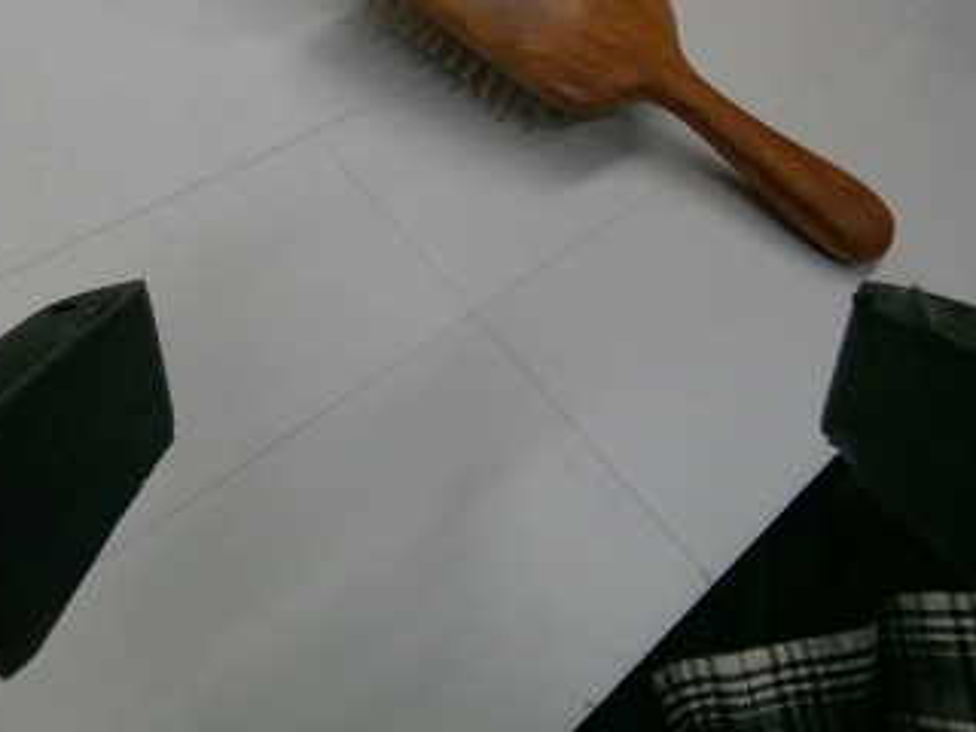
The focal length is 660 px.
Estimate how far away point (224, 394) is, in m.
0.19
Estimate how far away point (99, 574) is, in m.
0.16
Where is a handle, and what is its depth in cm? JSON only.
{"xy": [815, 193], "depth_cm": 23.3}
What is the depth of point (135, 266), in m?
0.20
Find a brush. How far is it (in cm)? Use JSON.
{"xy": [565, 59], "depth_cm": 22.1}
